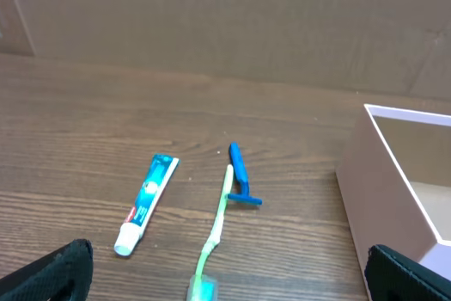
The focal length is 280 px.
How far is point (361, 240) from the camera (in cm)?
28.3
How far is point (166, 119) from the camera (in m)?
0.450
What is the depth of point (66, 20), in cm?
54.5
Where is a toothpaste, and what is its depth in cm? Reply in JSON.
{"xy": [163, 163], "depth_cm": 34.5}
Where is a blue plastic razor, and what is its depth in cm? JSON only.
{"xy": [243, 197], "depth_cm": 31.6}
